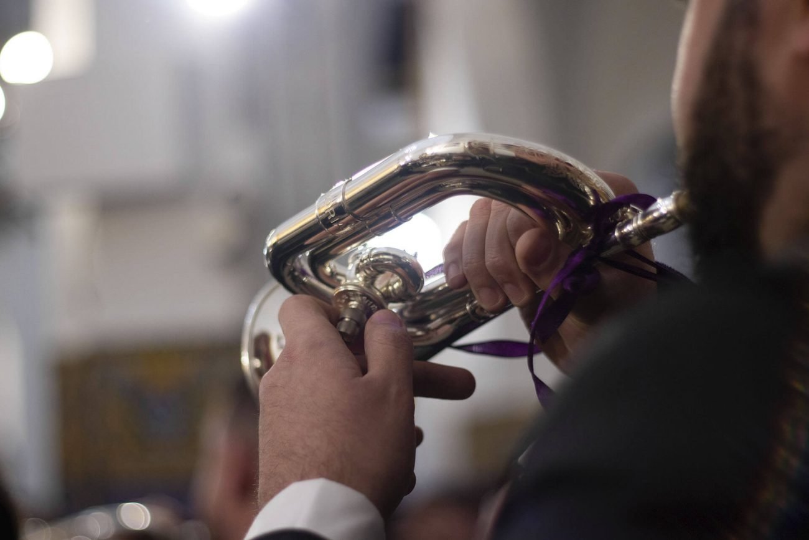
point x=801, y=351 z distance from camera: 628 mm
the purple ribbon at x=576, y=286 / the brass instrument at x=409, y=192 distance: 138 mm
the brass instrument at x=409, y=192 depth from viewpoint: 820 mm
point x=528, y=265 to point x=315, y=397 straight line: 181 mm
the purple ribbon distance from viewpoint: 850 mm
